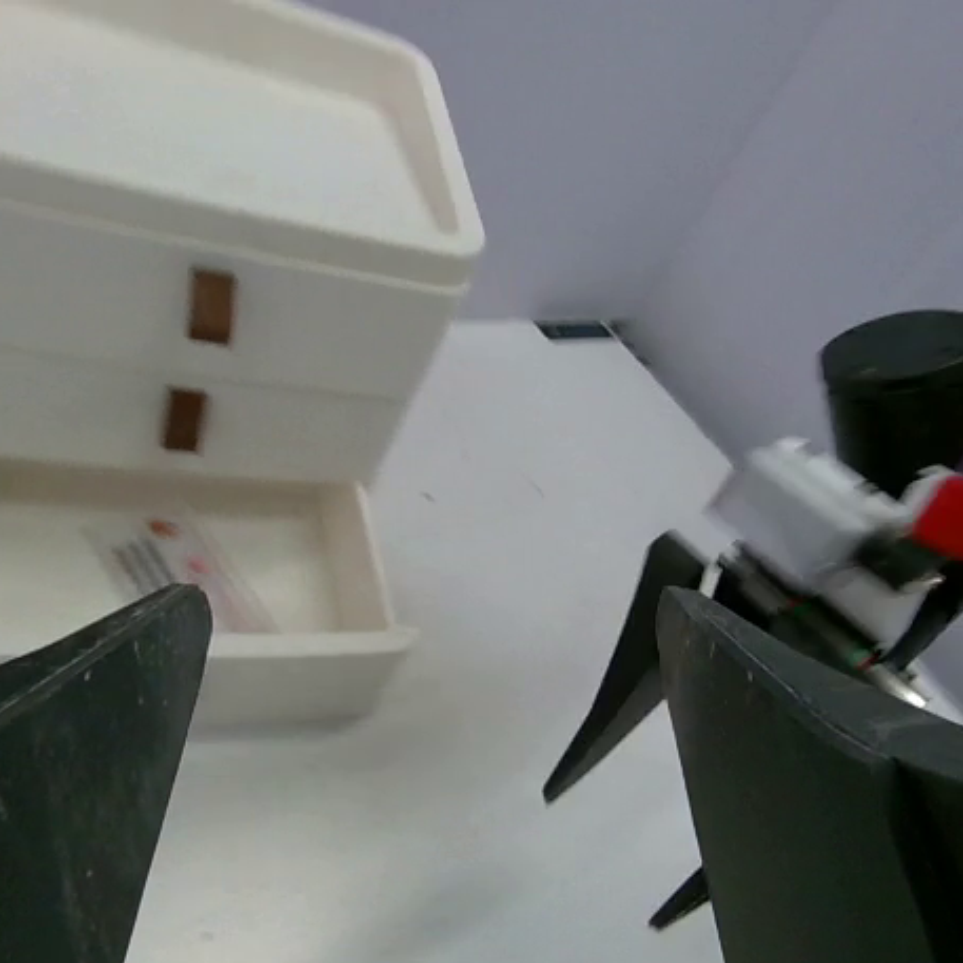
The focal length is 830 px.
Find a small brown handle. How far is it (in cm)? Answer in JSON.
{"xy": [209, 285], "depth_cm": 40.3}
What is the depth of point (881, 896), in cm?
7.1
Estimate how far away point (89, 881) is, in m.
0.105
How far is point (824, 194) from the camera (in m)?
0.853
